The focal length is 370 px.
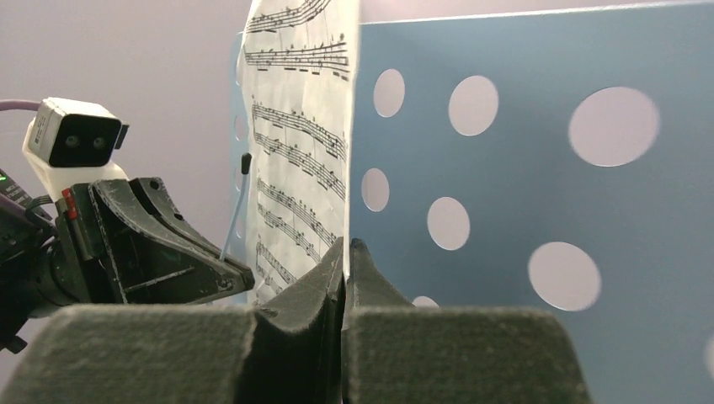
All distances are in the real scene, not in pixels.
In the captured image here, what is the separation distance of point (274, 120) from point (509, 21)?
113 millimetres

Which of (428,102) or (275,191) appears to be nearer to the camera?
(428,102)

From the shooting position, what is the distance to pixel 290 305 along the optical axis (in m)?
0.080

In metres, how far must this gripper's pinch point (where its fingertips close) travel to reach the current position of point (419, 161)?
0.044

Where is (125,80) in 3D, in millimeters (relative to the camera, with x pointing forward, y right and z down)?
(524, -345, -174)

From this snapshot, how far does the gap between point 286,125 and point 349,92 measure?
0.190 ft

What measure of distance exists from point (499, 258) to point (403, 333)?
0.092m

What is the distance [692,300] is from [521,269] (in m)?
0.039

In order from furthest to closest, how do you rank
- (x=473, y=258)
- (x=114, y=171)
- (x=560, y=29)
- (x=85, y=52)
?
(x=85, y=52) → (x=114, y=171) → (x=473, y=258) → (x=560, y=29)

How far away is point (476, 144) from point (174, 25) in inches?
22.29

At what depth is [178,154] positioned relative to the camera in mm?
567

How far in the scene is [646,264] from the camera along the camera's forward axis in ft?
0.278

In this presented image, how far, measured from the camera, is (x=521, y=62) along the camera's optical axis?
0.359 ft

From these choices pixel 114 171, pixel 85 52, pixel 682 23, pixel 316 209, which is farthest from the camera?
pixel 85 52

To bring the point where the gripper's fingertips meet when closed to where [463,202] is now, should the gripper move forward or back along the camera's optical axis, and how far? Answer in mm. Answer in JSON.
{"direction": "back", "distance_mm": 24}

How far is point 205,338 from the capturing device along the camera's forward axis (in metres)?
0.032

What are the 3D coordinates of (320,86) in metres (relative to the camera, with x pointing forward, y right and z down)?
(0.139, -0.016, -0.043)

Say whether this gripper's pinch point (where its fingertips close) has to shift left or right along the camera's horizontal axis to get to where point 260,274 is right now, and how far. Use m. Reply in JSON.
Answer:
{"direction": "left", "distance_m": 0.059}

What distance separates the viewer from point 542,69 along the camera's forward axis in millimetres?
104

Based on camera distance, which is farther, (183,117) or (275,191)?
(183,117)

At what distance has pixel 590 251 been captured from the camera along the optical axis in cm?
9.4

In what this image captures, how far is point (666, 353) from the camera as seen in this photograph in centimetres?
8.3

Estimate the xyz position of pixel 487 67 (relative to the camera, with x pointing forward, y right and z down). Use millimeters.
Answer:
(119, 41, -43)

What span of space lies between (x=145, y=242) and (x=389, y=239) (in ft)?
0.608

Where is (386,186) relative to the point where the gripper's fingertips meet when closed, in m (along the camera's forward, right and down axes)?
(0.009, 0.016, -0.025)

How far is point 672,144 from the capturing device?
81 millimetres

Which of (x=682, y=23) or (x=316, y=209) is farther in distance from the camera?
(x=316, y=209)
